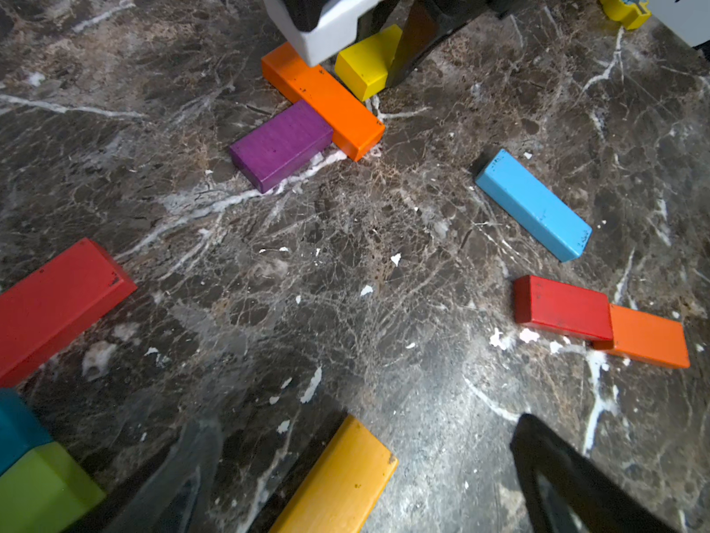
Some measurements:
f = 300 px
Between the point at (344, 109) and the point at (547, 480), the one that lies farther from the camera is the point at (344, 109).
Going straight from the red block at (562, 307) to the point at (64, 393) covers 271 mm.
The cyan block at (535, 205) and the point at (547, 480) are 177 mm apart.
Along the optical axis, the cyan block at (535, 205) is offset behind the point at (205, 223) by 35 mm.
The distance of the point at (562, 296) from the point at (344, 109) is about 183 mm.
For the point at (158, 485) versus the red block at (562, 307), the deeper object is the red block at (562, 307).
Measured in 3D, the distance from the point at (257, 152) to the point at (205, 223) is 49 mm.
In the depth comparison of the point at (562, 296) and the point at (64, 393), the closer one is the point at (64, 393).
